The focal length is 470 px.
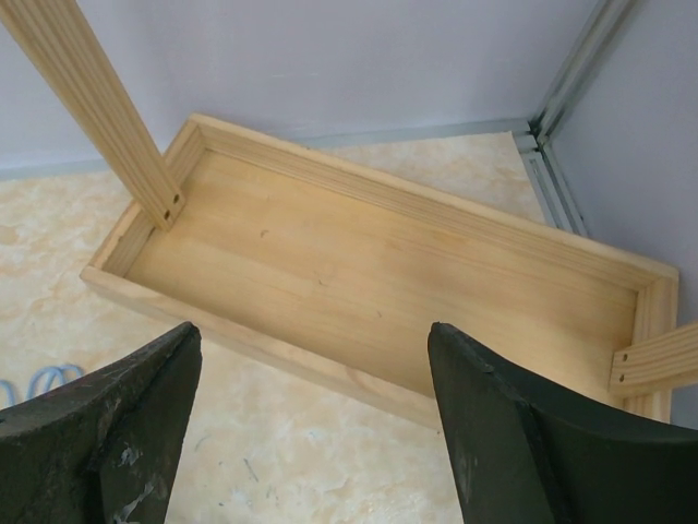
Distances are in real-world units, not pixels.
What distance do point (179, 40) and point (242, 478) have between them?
1.465ft

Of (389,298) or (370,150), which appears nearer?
(389,298)

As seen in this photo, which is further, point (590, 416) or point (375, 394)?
point (375, 394)

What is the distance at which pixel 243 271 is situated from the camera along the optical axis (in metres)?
0.52

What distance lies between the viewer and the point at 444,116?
2.111 feet

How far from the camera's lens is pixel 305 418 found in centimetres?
46.2

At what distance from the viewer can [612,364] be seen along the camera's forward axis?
501 millimetres

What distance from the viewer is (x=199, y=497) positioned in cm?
42.5

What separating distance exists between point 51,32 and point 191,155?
10.41 inches

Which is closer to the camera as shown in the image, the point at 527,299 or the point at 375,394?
the point at 375,394

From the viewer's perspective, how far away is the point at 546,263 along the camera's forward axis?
54.6 centimetres

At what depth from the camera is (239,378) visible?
47.5 cm

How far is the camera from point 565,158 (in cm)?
65.8

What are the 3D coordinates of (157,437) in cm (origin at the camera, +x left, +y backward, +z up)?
(4.5, -10.7, -4.1)

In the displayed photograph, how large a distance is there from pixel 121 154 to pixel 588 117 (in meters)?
0.54

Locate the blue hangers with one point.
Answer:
(31, 384)

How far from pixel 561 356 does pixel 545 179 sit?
0.824 ft

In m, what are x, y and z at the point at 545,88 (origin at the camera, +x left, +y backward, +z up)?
(-0.259, -0.630, 0.228)
